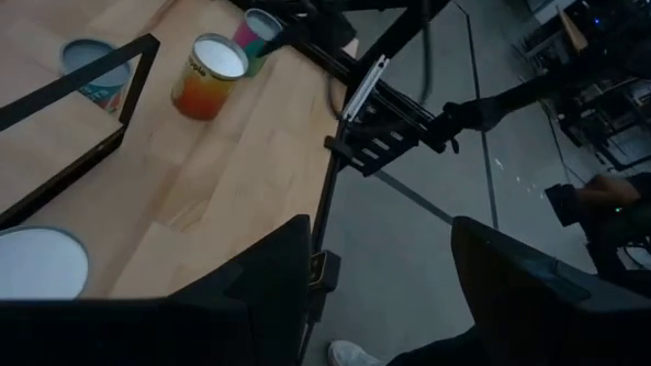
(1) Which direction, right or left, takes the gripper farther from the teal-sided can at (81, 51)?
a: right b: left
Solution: a
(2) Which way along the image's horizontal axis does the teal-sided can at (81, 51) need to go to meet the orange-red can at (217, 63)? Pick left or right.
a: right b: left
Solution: a
